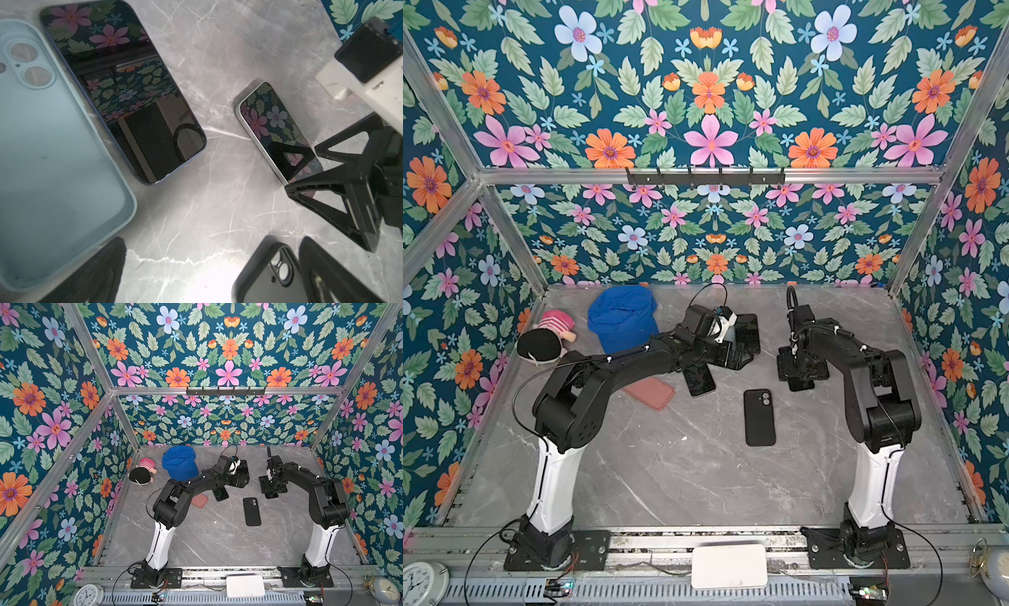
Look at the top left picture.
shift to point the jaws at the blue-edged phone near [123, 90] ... left by 0.073 metres, up by 0.061 metres
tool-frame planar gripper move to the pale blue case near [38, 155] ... left by 0.116 metres, up by 0.030 metres
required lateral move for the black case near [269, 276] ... right
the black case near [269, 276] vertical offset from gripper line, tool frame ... down by 0.105 metres
